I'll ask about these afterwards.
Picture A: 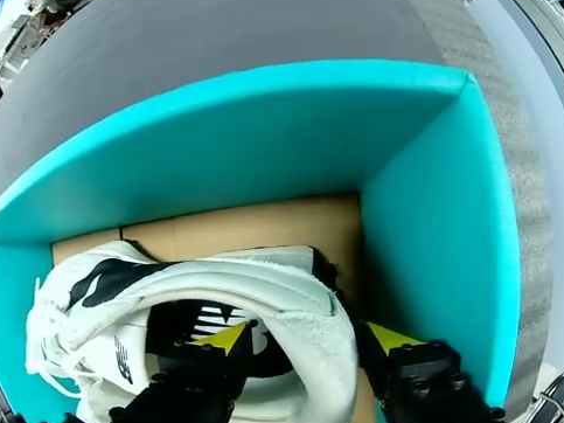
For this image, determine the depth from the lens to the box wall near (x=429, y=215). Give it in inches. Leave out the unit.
2.9
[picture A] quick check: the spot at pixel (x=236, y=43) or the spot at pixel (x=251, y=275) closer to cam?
spot at pixel (x=251, y=275)
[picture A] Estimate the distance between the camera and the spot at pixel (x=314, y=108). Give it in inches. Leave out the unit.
2.2
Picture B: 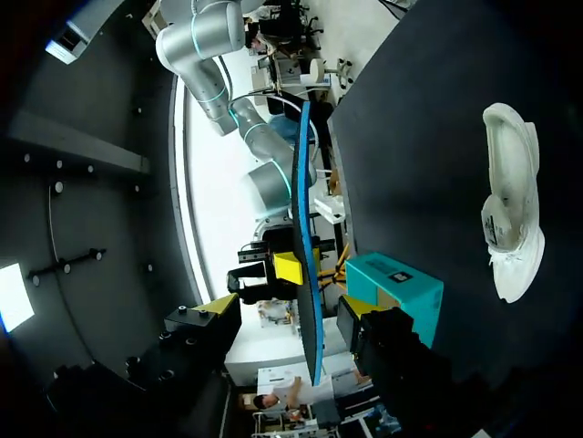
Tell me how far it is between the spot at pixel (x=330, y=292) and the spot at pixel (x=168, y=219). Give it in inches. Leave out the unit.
119.1
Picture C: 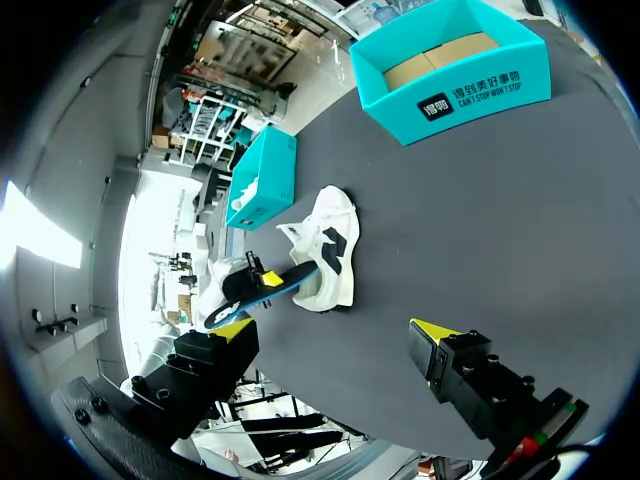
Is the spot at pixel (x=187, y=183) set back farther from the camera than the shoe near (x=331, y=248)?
Yes
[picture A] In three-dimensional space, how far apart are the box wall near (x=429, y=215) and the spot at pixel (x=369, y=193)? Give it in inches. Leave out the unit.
2.9
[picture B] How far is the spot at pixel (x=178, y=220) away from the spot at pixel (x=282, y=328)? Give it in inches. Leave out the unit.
105.6
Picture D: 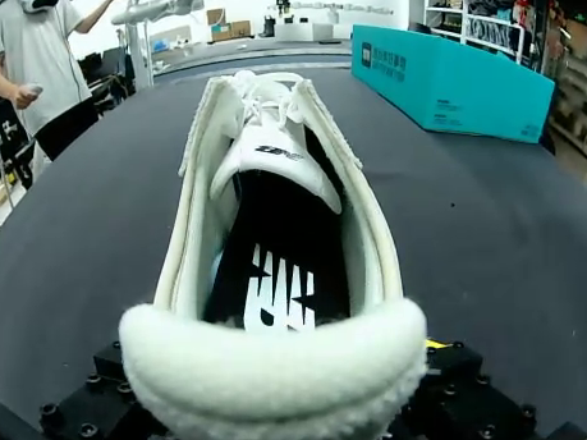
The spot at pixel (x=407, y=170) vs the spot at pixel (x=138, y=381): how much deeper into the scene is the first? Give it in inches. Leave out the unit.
8.4
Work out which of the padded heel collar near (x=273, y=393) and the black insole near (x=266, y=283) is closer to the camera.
padded heel collar
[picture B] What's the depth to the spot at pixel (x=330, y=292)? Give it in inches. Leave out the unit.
127.2
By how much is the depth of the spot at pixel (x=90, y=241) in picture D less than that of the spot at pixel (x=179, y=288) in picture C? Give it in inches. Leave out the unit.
132.7
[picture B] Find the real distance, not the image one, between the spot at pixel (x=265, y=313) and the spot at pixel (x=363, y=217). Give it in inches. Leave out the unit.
122.6
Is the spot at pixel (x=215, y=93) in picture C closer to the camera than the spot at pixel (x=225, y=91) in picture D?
No
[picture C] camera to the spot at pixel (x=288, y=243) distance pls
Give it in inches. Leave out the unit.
26.8
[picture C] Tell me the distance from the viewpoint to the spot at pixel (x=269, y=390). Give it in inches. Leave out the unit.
67.4
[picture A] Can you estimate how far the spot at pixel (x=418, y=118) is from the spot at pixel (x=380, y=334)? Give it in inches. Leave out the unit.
3.1
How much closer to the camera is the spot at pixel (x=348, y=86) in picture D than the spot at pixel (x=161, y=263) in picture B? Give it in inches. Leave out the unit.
86.6
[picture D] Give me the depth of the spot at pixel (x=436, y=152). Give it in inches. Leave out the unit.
11.3
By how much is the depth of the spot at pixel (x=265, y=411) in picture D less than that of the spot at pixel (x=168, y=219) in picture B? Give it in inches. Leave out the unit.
104.3
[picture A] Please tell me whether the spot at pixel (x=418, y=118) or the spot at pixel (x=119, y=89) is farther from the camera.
spot at pixel (x=119, y=89)
